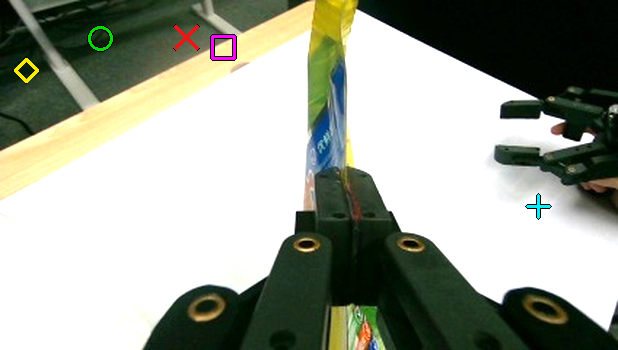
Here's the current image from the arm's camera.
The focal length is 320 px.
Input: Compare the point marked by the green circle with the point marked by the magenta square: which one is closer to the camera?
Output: the point marked by the magenta square
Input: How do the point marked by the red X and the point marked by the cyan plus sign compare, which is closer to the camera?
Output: the point marked by the cyan plus sign
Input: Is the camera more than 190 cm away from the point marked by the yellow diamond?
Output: no
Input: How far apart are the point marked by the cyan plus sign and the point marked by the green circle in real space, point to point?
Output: 184.4 cm
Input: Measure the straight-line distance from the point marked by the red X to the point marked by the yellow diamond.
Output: 68.5 cm
